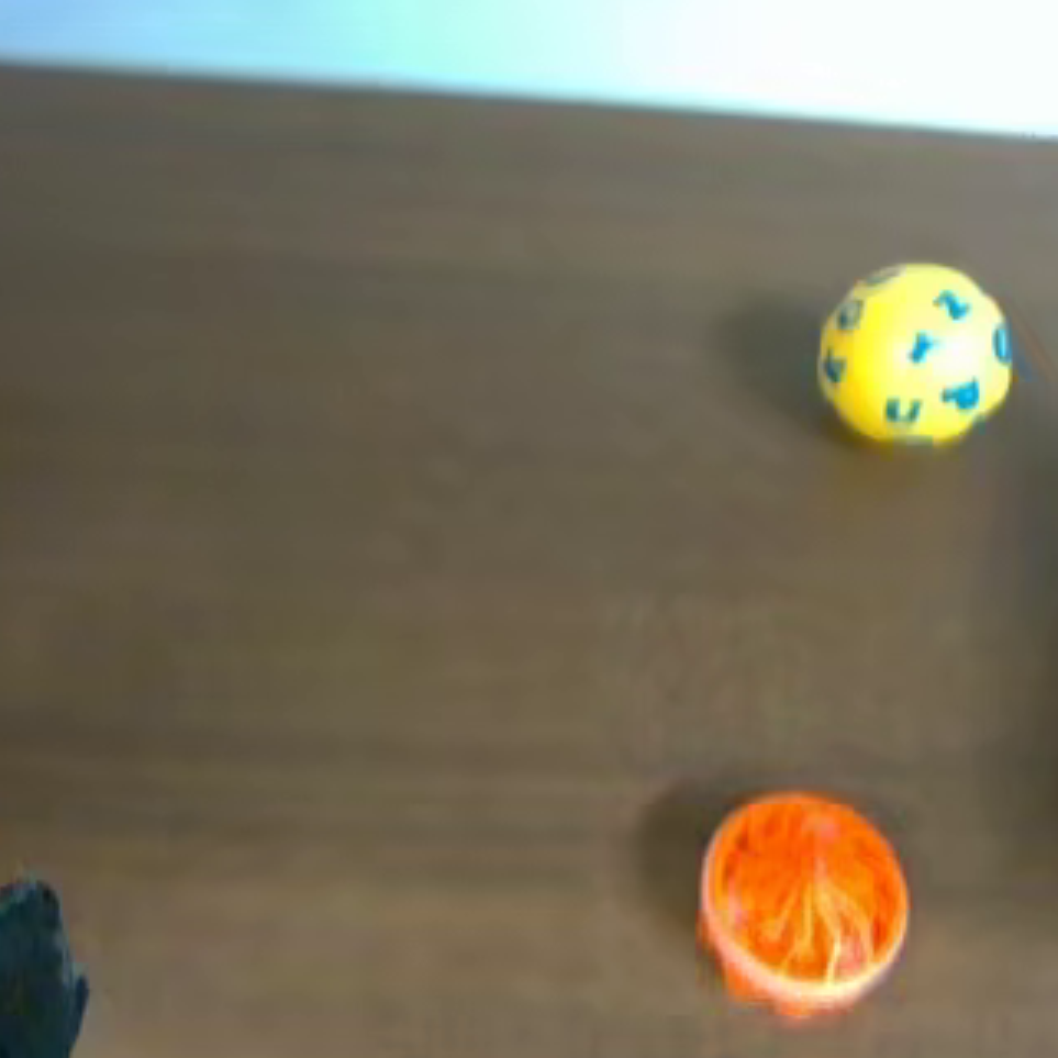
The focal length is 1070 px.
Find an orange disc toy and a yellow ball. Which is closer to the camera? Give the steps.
Orange disc toy: at (805, 904), depth ≈ 26.4 cm
Yellow ball: at (914, 354), depth ≈ 35.8 cm
Depths: 26.4 < 35.8
Closer to the camera: orange disc toy
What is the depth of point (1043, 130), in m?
0.567
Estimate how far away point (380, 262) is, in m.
0.464
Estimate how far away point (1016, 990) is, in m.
0.280
